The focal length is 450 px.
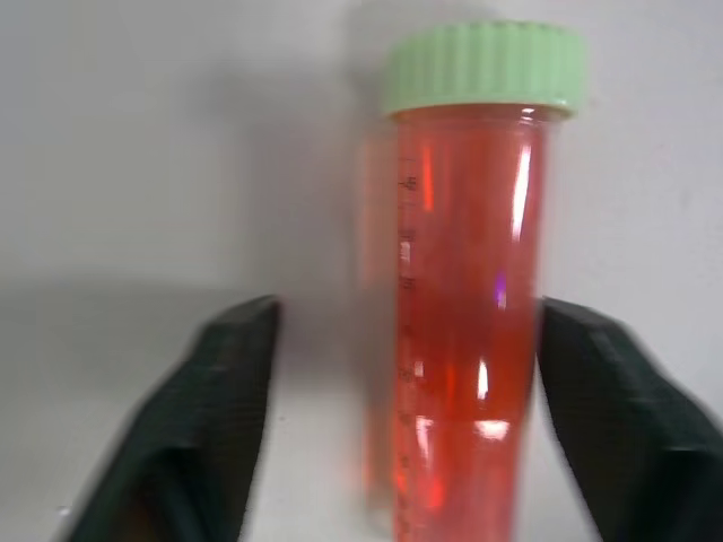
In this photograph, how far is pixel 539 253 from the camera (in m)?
0.103

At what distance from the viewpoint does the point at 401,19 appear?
3.68 inches

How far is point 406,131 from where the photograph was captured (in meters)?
0.083

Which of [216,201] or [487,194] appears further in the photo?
[216,201]

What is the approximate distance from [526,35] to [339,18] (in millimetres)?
42

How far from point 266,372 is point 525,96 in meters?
0.072

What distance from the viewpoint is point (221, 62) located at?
0.310ft

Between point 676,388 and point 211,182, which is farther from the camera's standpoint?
point 211,182

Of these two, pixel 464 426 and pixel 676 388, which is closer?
pixel 676 388

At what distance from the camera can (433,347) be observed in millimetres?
86

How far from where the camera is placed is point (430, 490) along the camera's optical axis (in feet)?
0.309

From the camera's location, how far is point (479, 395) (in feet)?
0.286

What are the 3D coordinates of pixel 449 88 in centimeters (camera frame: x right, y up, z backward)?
(1.4, 2.9, -7.1)

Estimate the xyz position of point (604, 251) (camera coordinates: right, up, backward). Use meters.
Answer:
(0.058, 0.005, -0.105)

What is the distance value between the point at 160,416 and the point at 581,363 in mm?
71

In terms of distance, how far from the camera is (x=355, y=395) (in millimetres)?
109

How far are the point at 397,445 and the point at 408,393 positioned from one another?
14mm

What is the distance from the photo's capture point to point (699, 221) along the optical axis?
0.105m

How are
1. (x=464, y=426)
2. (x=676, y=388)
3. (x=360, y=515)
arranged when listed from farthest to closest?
(x=360, y=515) → (x=464, y=426) → (x=676, y=388)

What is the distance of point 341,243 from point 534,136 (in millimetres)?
45

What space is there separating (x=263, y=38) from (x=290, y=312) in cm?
5.9

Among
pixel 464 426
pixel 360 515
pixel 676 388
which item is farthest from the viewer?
pixel 360 515

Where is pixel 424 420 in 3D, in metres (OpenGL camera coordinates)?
(0.013, -0.030, -0.091)
